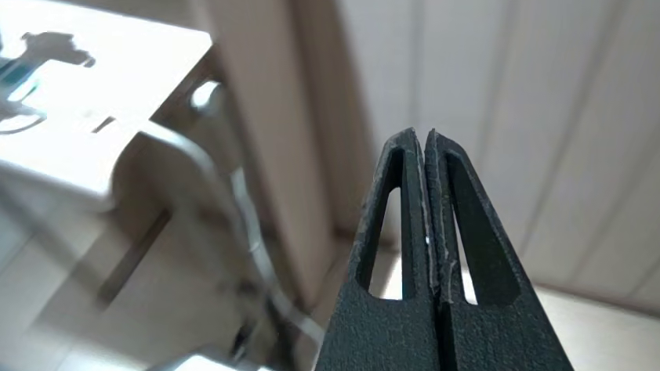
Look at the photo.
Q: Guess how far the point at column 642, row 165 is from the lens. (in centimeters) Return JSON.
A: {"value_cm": 80.7}
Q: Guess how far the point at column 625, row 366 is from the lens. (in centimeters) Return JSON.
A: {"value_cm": 111.8}
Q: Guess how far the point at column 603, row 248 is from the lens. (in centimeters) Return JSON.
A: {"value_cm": 103.2}
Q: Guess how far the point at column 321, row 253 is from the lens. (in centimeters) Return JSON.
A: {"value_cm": 131.1}
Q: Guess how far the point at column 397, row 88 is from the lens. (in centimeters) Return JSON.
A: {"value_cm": 89.2}
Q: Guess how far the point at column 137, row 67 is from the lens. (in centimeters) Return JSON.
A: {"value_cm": 57.3}
